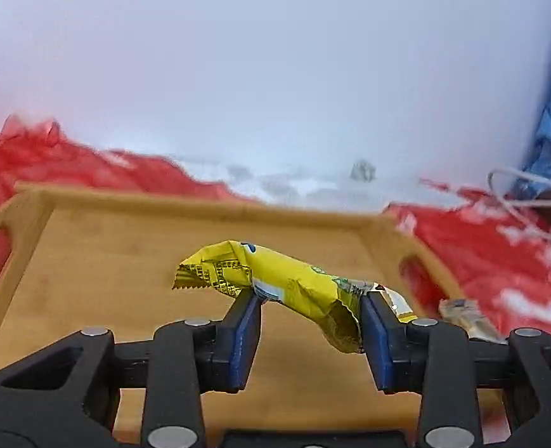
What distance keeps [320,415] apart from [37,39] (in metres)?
0.591

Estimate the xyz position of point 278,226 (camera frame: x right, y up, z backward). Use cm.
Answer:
(0.3, -0.3, -46.1)

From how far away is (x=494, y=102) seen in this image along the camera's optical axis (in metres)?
0.720

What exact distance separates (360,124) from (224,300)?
1.456 ft

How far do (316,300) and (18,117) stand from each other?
59.8 centimetres

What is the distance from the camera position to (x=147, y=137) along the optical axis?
0.655m

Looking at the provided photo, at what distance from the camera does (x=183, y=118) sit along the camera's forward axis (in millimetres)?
651

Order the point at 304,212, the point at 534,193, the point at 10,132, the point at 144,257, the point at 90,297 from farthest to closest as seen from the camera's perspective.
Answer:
the point at 534,193, the point at 10,132, the point at 304,212, the point at 144,257, the point at 90,297

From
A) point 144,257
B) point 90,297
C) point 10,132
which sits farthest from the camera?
point 10,132

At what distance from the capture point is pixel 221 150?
68.5 cm

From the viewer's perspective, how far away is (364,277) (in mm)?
407

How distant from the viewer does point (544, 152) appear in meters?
0.713

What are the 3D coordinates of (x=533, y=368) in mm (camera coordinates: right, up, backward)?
(48, -28, -77)

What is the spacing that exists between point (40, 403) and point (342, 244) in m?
0.398

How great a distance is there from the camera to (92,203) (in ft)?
1.375

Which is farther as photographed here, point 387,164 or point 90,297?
point 387,164

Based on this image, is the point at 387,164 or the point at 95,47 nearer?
the point at 95,47

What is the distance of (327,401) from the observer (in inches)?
10.60

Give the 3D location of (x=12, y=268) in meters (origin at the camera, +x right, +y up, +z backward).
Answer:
(-0.198, -0.037, -0.317)

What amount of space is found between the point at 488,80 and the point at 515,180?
19.1 cm

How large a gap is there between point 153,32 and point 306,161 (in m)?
0.298

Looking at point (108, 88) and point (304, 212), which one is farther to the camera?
point (108, 88)

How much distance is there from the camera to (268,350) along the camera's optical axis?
30.7cm
